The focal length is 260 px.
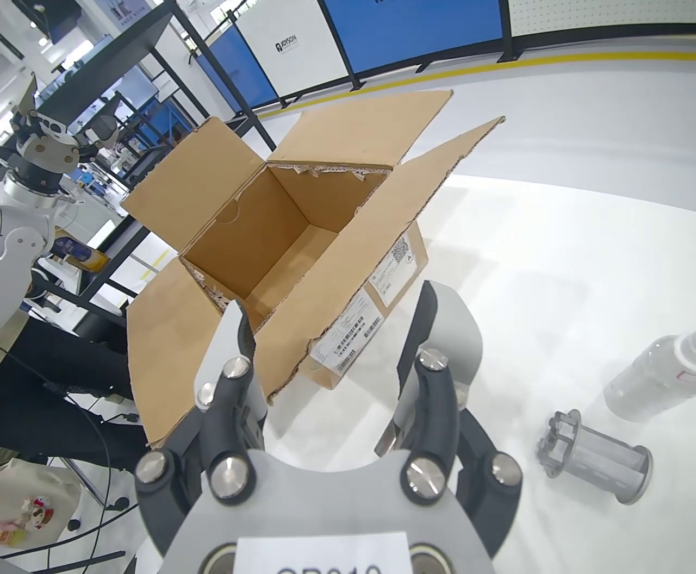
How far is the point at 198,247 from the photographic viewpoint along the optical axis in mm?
451

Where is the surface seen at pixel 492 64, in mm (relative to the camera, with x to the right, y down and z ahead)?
(1080, -1629, 1805)

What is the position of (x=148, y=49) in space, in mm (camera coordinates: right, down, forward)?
(-637, -773, 774)

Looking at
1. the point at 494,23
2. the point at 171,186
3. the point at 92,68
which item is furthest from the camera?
the point at 494,23

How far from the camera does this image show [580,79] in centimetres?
131.1

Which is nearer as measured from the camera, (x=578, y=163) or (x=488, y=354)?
(x=488, y=354)

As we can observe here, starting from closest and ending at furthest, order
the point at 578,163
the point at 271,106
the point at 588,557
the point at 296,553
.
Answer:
the point at 296,553 < the point at 588,557 < the point at 578,163 < the point at 271,106

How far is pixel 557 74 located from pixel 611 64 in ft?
0.89

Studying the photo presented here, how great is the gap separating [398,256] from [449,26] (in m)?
2.52

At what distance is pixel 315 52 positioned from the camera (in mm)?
2641

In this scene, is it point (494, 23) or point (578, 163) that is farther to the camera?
point (494, 23)

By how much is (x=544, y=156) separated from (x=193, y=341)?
60.95 inches

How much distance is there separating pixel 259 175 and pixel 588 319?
517 millimetres

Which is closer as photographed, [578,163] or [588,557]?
[588,557]

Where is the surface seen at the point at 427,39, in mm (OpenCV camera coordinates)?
(670, -2006, 1997)

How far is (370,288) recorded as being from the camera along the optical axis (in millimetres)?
331

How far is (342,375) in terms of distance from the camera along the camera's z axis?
360mm

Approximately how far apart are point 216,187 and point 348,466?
472 mm

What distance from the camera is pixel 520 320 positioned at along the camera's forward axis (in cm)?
29.3

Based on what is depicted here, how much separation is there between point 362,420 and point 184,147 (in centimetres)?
53.1

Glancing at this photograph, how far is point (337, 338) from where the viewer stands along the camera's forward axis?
33.0cm

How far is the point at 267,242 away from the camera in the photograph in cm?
52.9

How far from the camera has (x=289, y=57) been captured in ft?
9.47
